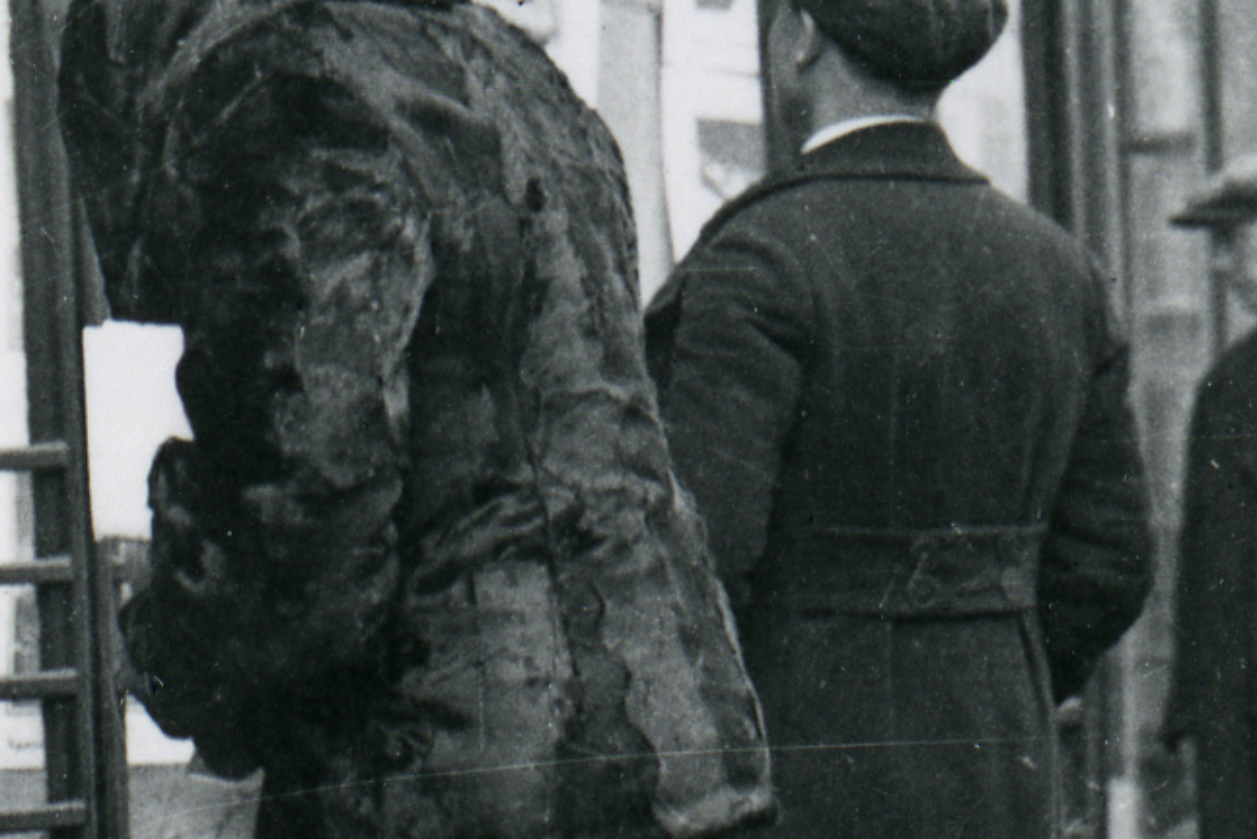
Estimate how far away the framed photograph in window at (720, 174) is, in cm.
781.2
